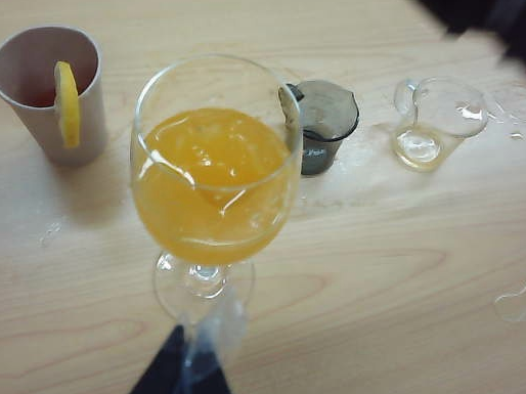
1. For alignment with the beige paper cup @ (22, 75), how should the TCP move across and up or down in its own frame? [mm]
Left: 151 mm / down: 34 mm
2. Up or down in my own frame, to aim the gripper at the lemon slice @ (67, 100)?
Down
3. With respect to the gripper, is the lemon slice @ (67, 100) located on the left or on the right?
Left
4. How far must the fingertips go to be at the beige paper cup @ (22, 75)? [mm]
308 mm
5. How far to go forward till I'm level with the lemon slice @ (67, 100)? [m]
0.188 m
